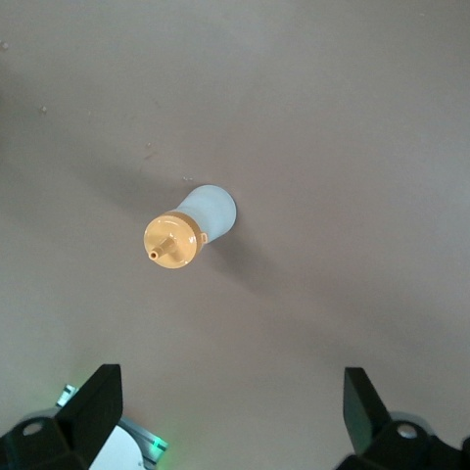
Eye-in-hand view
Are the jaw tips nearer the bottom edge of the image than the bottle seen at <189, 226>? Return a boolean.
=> True.
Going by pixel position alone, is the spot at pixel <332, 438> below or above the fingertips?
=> Below.
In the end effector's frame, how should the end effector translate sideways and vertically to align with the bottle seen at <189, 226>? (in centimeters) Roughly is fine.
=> Left 5cm / up 5cm.
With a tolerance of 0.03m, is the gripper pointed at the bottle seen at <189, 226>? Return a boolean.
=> False
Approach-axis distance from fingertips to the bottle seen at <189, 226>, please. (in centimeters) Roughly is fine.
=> 20cm.
